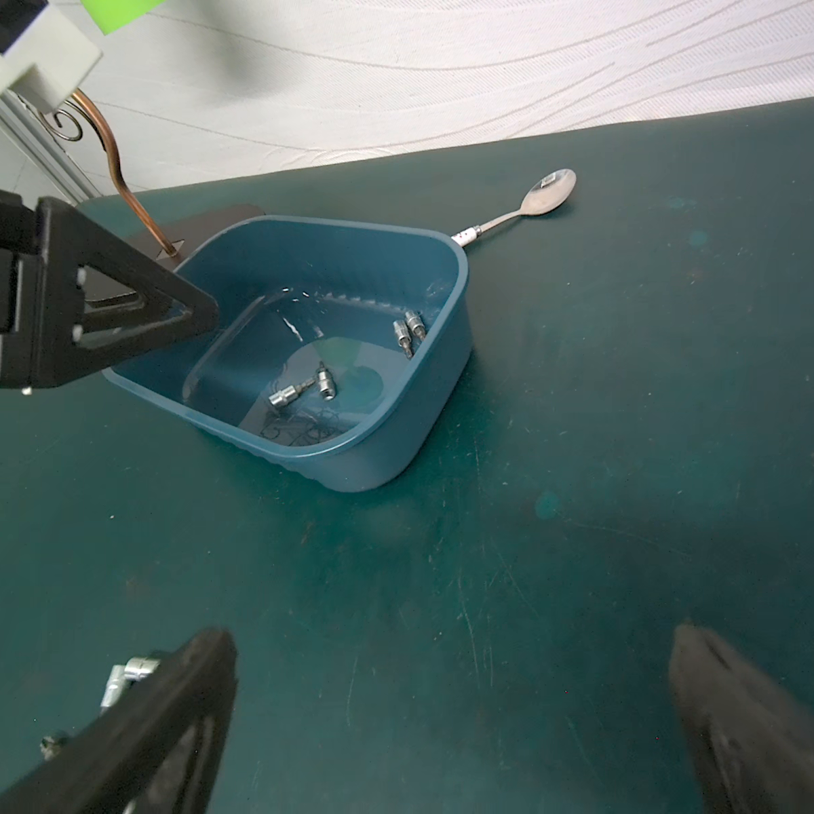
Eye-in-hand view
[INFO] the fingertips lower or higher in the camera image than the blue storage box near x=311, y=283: Lower.
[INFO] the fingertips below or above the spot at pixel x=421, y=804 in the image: Above.
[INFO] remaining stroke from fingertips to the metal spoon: 37.3 centimetres.
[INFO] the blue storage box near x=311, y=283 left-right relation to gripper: Left.
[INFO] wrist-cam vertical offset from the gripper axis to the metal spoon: Up 6.7 centimetres.
